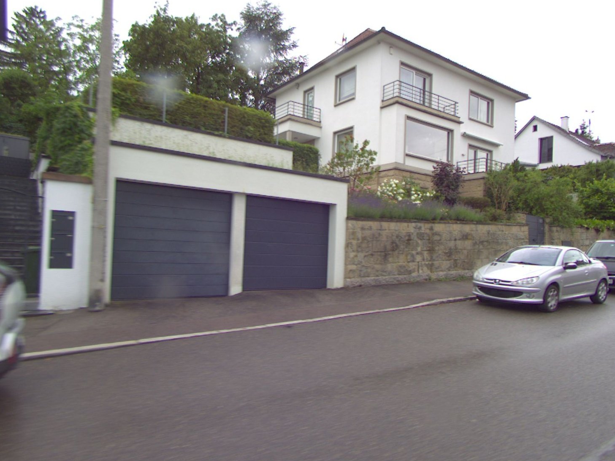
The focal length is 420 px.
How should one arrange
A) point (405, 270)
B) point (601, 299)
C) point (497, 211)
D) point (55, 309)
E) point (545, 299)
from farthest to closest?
1. point (497, 211)
2. point (405, 270)
3. point (601, 299)
4. point (545, 299)
5. point (55, 309)

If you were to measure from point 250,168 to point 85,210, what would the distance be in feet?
12.2

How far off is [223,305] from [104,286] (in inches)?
91.3

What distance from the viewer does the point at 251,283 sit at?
10227 mm

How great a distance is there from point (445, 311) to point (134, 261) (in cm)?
642

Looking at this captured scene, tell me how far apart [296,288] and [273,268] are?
30.2 inches

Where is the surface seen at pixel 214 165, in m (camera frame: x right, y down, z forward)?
(-2.10, -1.40, 9.29)

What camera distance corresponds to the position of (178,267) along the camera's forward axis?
9088mm

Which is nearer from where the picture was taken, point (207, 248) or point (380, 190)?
point (207, 248)

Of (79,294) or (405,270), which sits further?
(405,270)

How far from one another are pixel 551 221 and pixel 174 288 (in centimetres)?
1677

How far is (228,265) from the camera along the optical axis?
971 centimetres

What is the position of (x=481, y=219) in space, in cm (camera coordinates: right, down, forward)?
(631, -37, 1550)

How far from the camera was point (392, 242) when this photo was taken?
12.7 metres

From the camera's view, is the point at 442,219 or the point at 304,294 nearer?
the point at 304,294

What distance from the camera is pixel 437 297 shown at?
384 inches

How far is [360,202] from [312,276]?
2.56m

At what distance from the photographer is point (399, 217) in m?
12.9

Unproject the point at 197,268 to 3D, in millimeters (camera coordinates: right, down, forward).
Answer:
(-2508, 828, 9348)

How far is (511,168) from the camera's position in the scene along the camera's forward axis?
67.5 feet

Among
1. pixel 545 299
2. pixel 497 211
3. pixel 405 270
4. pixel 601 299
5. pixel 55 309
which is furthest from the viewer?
pixel 497 211

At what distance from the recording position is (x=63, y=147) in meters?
9.85

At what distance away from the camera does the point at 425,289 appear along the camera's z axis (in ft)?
35.3
